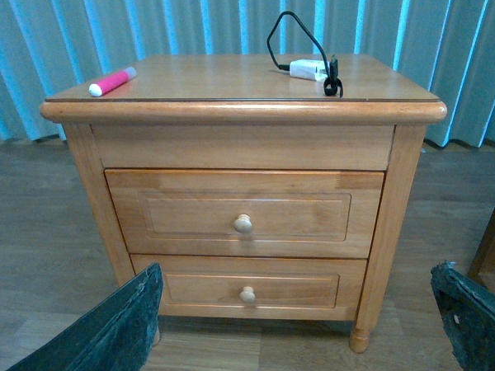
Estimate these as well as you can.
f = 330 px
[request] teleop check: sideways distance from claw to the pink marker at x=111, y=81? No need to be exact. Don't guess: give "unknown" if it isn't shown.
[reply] 21 cm to the left
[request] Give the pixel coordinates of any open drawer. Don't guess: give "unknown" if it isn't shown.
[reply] unknown
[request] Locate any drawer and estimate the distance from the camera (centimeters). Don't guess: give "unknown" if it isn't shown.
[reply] x=243, y=213, 46 cm
